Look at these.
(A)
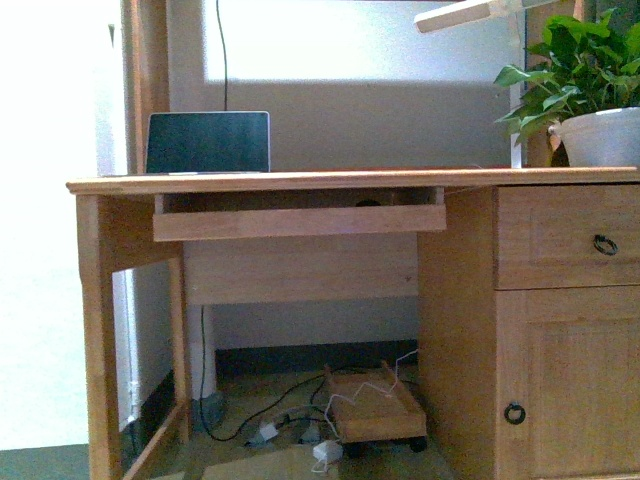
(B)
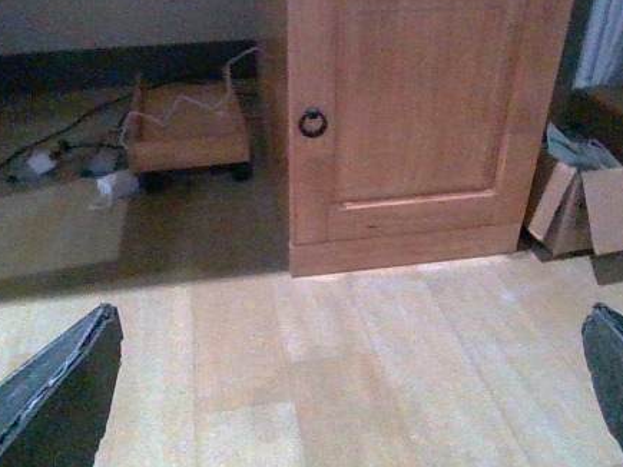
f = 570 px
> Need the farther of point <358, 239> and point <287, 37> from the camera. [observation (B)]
point <358, 239>
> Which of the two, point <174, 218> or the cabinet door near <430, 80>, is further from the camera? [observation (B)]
point <174, 218>
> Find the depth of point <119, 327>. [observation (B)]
about 4.0 inches
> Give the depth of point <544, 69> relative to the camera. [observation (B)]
about 32.5 inches
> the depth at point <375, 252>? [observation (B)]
about 37.4 inches
